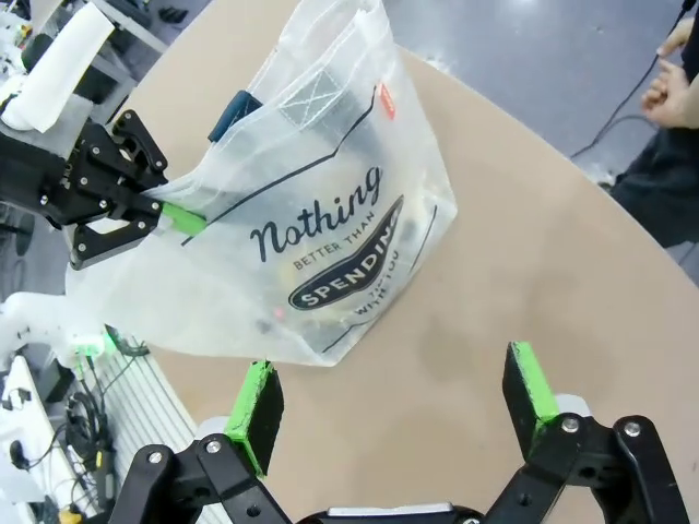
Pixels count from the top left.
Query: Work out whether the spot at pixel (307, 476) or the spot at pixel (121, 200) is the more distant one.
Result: The spot at pixel (307, 476).
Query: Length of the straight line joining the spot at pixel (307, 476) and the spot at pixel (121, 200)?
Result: 0.397 m.
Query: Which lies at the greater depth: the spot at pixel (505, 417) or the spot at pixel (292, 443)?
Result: The spot at pixel (292, 443).
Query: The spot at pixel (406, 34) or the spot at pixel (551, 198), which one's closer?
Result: The spot at pixel (551, 198).
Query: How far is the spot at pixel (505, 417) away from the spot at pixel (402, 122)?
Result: 0.321 m.
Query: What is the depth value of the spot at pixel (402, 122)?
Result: 0.295 m.
